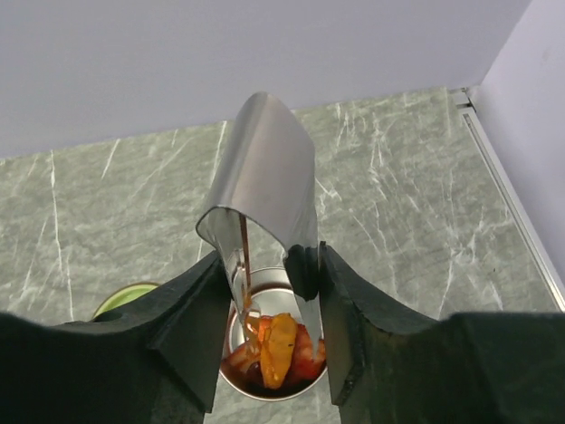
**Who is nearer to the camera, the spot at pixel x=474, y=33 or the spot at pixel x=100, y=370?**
The spot at pixel x=100, y=370, I think.

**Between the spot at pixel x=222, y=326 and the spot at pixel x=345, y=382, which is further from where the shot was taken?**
I'd go with the spot at pixel x=222, y=326.

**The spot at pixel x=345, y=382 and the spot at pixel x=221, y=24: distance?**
385 mm or so.

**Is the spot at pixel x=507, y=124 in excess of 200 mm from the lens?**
yes

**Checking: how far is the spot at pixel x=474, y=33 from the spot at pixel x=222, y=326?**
My estimate is 484 mm.

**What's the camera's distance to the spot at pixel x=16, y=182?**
469 mm, roughly.

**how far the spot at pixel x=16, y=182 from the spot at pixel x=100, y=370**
It comes to 531 mm.

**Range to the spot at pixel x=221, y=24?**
Depth: 373 mm.

